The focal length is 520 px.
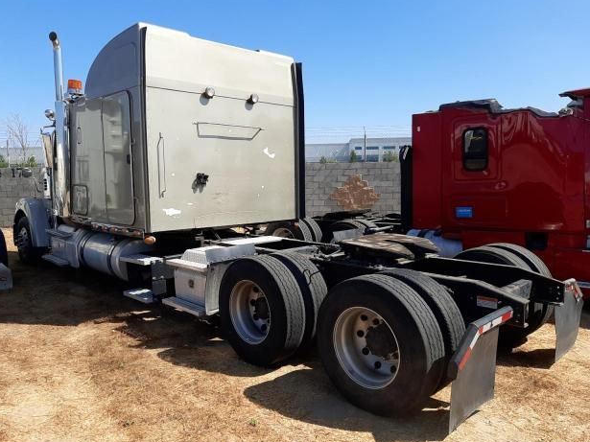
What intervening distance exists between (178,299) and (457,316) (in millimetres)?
3302

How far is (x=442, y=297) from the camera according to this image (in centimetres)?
370

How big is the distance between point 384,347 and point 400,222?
226 inches

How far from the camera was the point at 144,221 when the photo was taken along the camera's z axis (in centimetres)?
616

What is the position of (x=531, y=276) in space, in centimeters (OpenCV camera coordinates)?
(202, 47, 445)

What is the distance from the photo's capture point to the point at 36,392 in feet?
14.1

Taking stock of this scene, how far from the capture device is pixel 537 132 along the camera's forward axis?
6.94m

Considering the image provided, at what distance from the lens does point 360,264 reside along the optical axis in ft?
15.7

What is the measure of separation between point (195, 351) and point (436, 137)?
4746mm

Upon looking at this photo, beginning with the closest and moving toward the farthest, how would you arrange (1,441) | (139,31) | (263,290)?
(1,441) → (263,290) → (139,31)

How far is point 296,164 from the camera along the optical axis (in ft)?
25.4

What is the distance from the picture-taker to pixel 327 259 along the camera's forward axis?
16.4 ft

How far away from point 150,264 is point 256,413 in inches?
120

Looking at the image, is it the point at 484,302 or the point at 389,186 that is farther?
the point at 389,186

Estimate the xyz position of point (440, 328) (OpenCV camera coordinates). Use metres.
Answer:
(1.00, 0.73, 3.56)

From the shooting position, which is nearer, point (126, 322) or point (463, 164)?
point (126, 322)

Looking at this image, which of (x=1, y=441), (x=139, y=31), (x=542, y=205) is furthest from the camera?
(x=542, y=205)

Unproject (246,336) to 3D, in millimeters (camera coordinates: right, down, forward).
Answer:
(-458, 1078, 4895)

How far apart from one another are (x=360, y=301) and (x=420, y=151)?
15.4 ft

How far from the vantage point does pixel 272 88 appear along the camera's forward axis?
7280mm

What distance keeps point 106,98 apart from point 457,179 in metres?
4.94

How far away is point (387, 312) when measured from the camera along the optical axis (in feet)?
11.8

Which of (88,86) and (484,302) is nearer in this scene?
(484,302)
